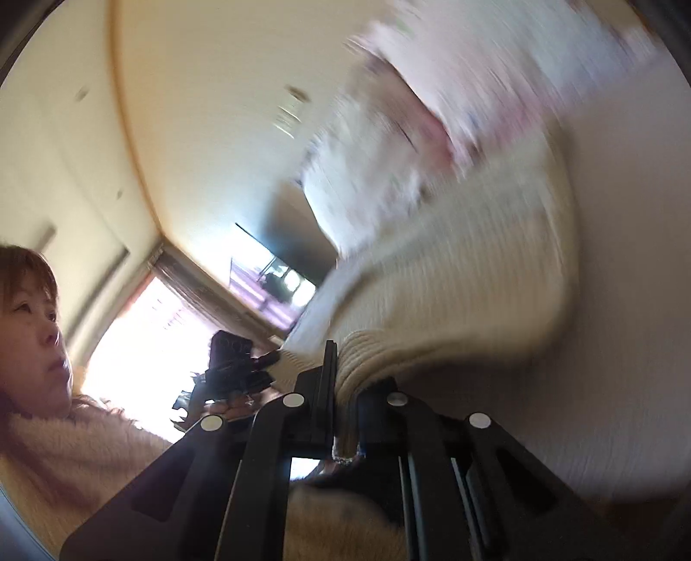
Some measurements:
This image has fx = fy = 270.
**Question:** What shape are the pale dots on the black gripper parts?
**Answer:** The pale dots are round.

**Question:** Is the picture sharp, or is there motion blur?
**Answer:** There is noticeable motion blur.

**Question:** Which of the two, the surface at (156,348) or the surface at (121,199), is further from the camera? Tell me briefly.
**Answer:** The surface at (156,348) lies farther out.

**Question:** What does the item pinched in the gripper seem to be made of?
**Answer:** It seems to be made of soft, ribbed knit fabric.

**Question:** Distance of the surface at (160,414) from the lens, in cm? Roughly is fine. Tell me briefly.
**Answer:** Roughly 302 cm.

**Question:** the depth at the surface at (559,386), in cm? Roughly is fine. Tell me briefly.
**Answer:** It's about 11 cm away.

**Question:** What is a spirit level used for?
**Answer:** A spirit level is used to check whether a surface is perfectly horizontal or vertical.

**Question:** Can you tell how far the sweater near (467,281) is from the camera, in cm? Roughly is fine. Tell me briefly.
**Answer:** 26 cm.

